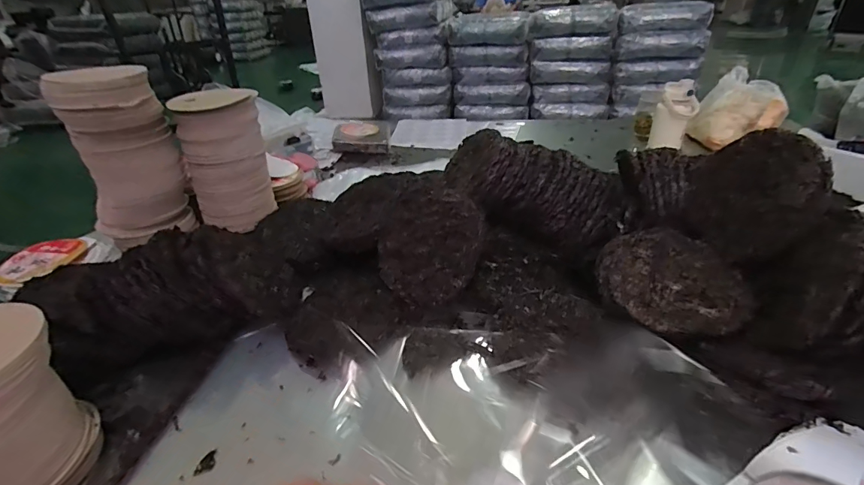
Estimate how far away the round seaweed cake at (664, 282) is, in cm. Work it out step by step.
Endpoints: (608, 241), (740, 328)
Physical span ≈ 24.7 cm
Span in pixels = √((740 − 608)² + (328 − 241)²) = 158 px
Focal length ≈ 430 px
Depth = focal length × physical span / span in pixels = 430 × 24.7 / 158 = 67.2 cm
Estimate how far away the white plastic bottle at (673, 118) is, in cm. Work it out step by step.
Endpoints: (689, 78), (660, 148)
Physical span ≈ 24.1 cm
Span in pixels = √((689 − 660)² + (148 − 78)²) = 76 px
Depth = focal length × physical span / span in pixels = 430 × 24.1 / 76 = 136.4 cm
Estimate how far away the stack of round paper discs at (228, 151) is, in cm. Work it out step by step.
Endpoints: (210, 88), (233, 231)
Physical span ≈ 31.6 cm
Span in pixels = √((233 − 210)² + (231 − 88)²) = 145 px
Depth = focal length × physical span / span in pixels = 430 × 31.6 / 145 = 93.7 cm
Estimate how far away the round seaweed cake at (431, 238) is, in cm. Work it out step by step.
Endpoints: (427, 184), (427, 308)
Physical span ≈ 21.9 cm
Span in pixels = 308 − 184 = 124 px
Depth = focal length × physical span / span in pixels = 430 × 21.9 / 124 = 75.9 cm
